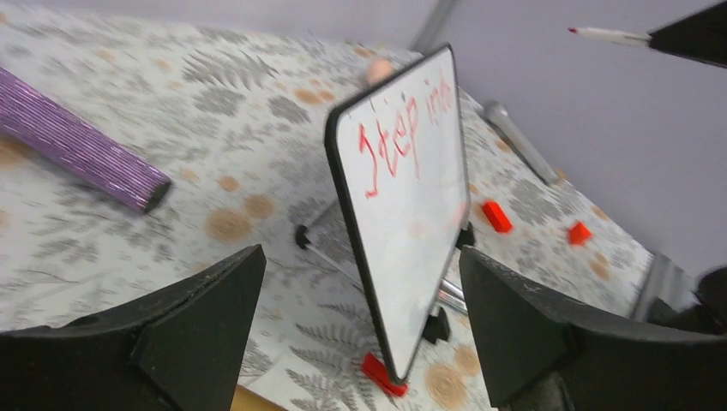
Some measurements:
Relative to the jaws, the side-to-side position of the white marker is 22.6 centimetres right.
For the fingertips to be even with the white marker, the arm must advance 23.8 centimetres.
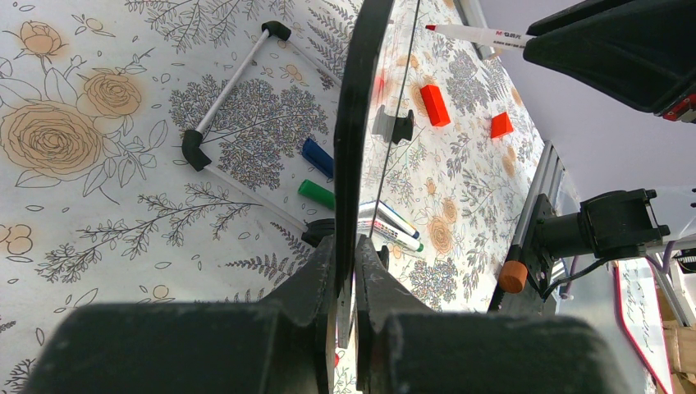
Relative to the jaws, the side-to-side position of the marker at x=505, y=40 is 10.0 centimetres right.
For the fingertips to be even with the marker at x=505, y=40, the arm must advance 13.7 centimetres.
